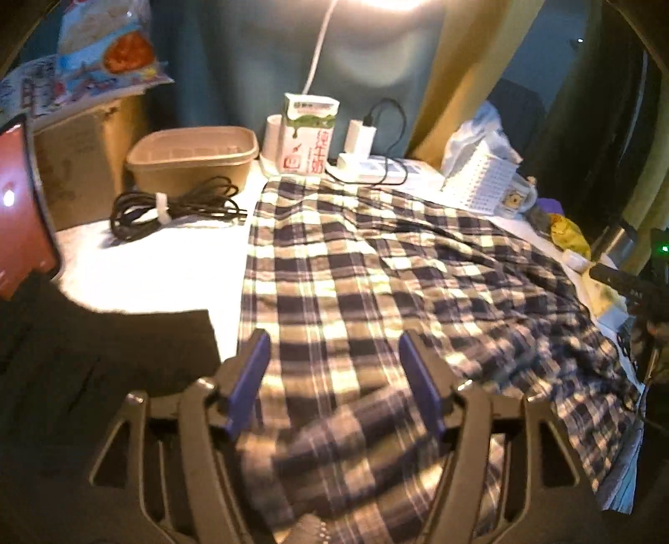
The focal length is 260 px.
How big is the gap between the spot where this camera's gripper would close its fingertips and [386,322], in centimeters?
7.8

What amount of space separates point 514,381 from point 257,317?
0.221 m

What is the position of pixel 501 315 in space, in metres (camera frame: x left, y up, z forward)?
(-0.181, -0.048, 0.234)

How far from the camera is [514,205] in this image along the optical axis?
398 mm

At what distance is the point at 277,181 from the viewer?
0.300 meters

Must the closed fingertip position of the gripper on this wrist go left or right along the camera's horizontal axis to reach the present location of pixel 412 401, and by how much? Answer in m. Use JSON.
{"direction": "right", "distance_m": 0.047}

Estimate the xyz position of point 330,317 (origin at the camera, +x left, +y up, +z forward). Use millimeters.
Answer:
(2, -35, 192)

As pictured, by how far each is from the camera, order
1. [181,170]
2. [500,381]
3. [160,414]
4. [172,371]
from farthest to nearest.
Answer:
[181,170]
[500,381]
[172,371]
[160,414]

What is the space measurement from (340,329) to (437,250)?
0.522 ft

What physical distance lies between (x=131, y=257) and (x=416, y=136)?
46.2 centimetres

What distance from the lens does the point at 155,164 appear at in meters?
0.210

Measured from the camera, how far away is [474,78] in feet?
0.880

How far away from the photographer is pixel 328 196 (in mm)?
298

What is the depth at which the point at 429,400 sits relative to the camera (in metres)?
0.072

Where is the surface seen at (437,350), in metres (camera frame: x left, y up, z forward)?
(-0.082, -0.063, 0.186)

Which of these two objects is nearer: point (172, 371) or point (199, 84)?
point (172, 371)

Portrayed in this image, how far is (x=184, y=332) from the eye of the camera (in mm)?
138

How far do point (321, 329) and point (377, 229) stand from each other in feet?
0.470

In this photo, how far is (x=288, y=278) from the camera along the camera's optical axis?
21.2cm

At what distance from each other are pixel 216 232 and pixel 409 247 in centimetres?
20.2

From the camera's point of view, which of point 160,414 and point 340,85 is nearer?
point 160,414

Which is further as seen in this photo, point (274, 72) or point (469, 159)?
point (469, 159)

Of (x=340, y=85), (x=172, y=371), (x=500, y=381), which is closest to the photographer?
(x=172, y=371)

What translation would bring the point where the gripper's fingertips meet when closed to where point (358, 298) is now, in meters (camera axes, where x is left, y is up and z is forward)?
(-0.020, 0.012, 0.077)

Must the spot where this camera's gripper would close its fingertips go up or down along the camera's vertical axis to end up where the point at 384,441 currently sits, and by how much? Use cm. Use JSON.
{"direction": "down", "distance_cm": 6.0}

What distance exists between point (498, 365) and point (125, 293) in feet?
1.008

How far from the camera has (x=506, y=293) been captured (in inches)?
9.73
